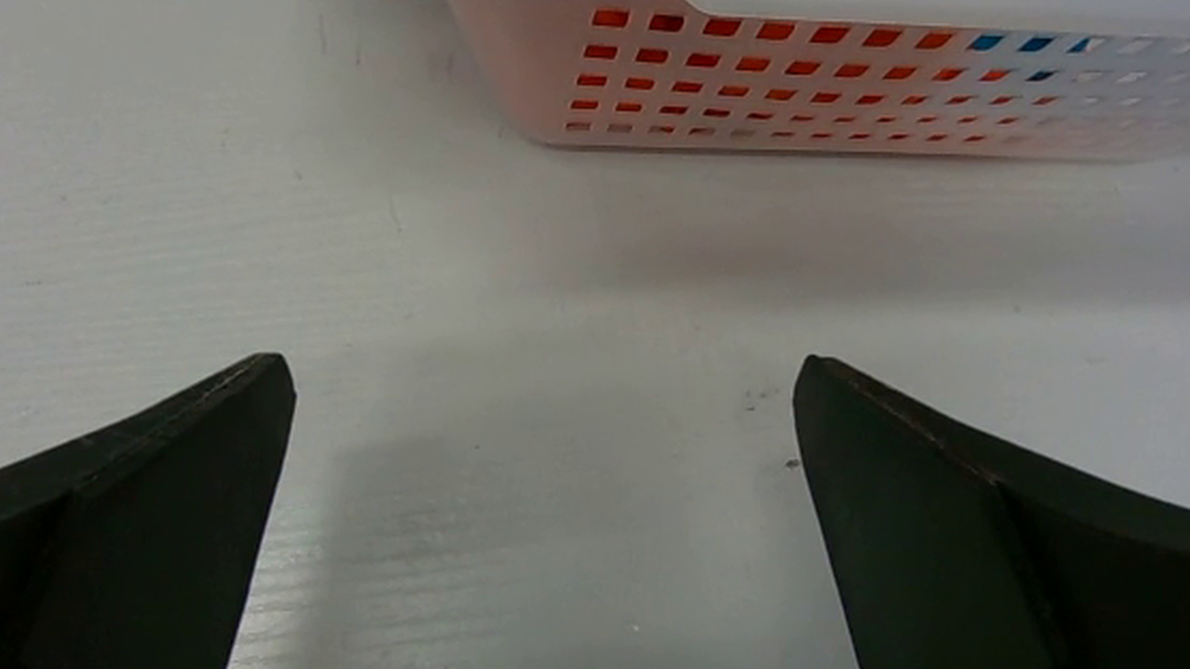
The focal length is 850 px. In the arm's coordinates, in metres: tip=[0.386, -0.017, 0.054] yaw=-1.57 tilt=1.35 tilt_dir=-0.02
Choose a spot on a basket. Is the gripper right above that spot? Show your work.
Basket: at (616, 30)
Spot straight below the gripper: (524, 454)
Error right in the image ≈ 0.013 m
Error up in the image ≈ 0.062 m
Image right, in the arm's axes = (cos(yaw), sin(yaw)) = (cos(-1.57), sin(-1.57)) = (0.001, -1.000)
Image up, in the arm's axes = (-sin(yaw), cos(yaw)) = (1.000, 0.001)
Move = error right × image right + error up × image up = 0.013 × (0.001, -1.000) + 0.062 × (1.000, 0.001) = (0.062, -0.013) m
New position = tip + move = (0.386, -0.017) + (0.062, -0.013) = (0.448, -0.030) m
Distance to move = √(0.062² + (-0.013)²) = 0.063 m
Lined up (within 0.02 m)? 0.063 ≥ 0.02, so no
